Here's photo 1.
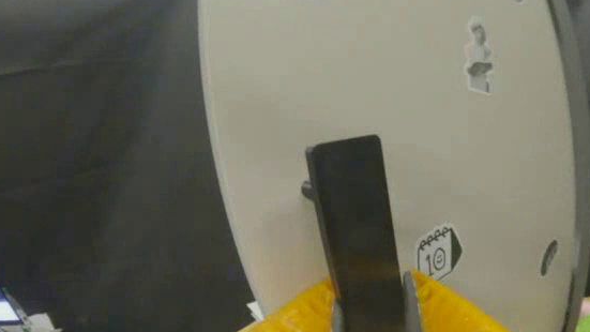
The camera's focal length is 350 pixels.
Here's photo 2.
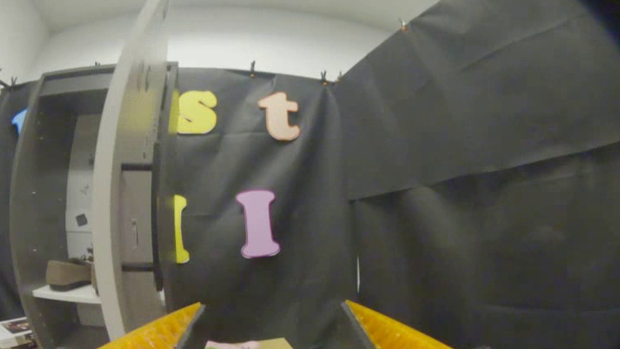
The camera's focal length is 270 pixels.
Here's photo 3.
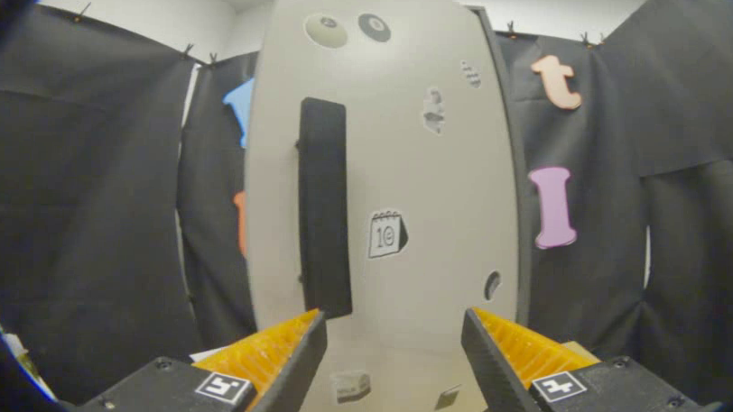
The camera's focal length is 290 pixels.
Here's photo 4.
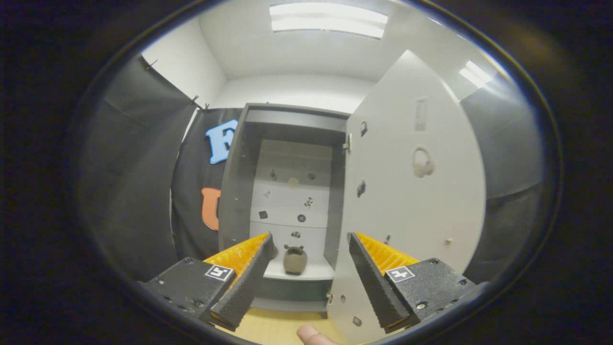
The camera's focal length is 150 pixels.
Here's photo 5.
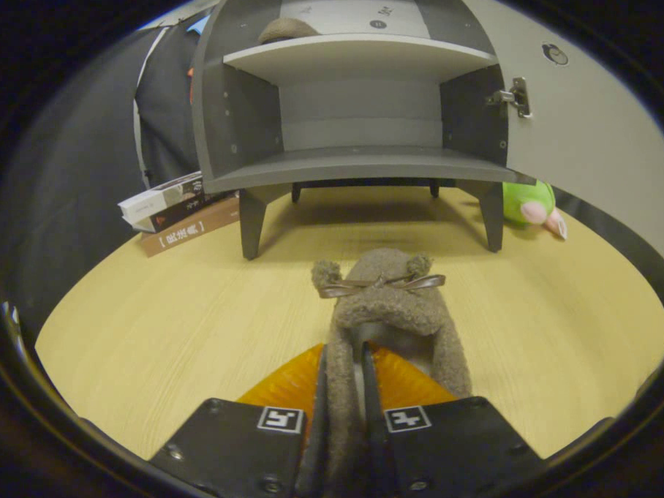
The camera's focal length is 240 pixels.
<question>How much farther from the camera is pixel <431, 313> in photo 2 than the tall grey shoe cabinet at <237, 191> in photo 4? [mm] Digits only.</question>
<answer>246</answer>
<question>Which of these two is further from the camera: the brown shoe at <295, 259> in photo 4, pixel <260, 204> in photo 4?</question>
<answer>pixel <260, 204> in photo 4</answer>
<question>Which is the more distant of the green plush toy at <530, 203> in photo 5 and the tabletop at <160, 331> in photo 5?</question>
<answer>green plush toy</answer>
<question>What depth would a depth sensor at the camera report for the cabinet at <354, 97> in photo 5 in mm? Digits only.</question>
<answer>387</answer>
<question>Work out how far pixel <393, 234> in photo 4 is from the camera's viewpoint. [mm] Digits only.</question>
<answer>201</answer>
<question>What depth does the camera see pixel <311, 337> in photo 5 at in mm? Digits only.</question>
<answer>185</answer>
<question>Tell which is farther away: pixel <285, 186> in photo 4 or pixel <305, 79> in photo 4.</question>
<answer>pixel <305, 79> in photo 4</answer>
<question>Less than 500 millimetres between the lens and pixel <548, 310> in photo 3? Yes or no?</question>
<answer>No</answer>
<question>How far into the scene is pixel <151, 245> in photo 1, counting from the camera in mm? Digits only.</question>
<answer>1104</answer>
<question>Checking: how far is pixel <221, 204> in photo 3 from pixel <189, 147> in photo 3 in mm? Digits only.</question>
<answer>318</answer>
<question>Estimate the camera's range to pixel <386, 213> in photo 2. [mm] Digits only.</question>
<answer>1022</answer>
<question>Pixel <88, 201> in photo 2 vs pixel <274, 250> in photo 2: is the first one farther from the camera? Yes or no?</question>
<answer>No</answer>
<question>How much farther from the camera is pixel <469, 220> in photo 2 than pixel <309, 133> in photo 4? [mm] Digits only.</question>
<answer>140</answer>
